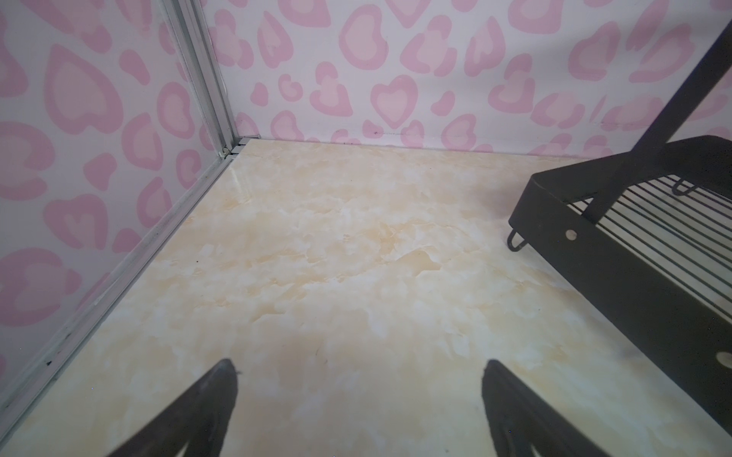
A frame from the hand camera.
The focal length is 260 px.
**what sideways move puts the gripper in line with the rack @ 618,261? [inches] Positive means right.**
7.3

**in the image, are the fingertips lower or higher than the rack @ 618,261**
lower

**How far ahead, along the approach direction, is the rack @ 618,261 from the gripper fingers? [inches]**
3.5

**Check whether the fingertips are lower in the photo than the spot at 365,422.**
no

